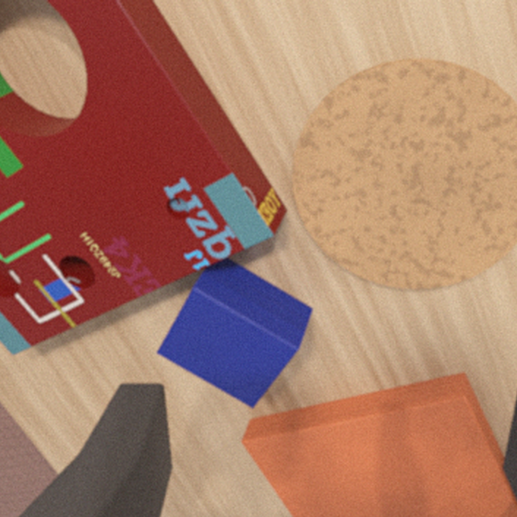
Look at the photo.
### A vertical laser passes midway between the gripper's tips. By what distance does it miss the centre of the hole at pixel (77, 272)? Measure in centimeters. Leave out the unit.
13.5

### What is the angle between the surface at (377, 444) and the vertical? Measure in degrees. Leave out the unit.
90

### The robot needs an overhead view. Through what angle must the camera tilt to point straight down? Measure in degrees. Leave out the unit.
35

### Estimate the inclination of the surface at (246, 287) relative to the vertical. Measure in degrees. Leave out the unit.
0

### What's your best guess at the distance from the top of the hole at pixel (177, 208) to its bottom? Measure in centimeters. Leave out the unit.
0.4

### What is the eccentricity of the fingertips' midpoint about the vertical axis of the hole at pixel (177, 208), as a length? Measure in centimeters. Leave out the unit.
7.9

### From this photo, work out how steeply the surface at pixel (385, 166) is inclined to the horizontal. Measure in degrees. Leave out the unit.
0

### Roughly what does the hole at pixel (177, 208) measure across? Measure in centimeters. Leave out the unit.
0.9

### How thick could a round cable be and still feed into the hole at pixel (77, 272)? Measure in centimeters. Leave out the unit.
1.7

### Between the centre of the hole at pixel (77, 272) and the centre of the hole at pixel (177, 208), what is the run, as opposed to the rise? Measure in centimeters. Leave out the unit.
6.0

